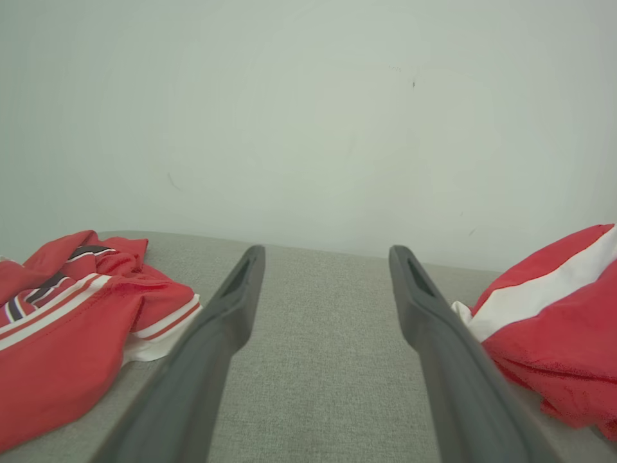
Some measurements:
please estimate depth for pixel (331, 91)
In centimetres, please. 49
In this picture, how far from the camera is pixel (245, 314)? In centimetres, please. 9
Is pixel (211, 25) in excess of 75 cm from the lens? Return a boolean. false
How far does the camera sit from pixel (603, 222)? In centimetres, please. 55
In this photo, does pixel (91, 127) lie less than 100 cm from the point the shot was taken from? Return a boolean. true
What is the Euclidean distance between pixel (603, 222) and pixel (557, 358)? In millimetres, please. 520
